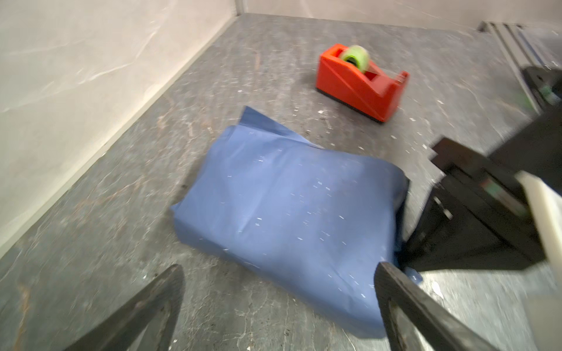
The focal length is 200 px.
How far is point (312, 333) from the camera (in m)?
0.195
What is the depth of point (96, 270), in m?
0.240
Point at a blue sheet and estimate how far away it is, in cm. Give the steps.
Pixel: (289, 207)
Edge pixels: (205, 159), (394, 260)
Apparent size = sqrt((394 - 205)**2 + (260 - 159)**2) = 214 px
Physical size ~ 20.0 cm
Depth = focal length * physical size / apparent size = 200 * 20.0 / 214 = 18.7 cm
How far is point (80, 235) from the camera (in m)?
0.265
